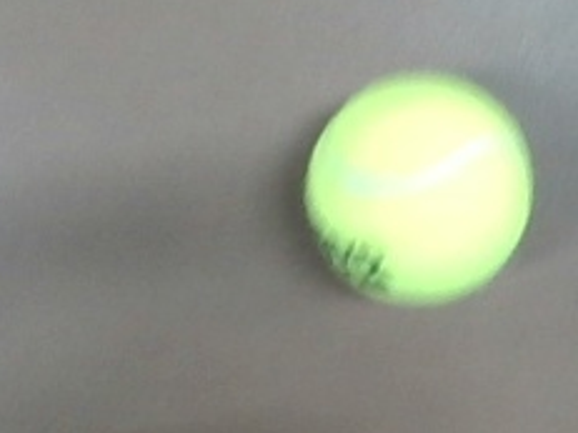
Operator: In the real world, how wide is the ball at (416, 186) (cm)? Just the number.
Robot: 6.8
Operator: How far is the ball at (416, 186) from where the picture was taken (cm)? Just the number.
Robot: 27.2
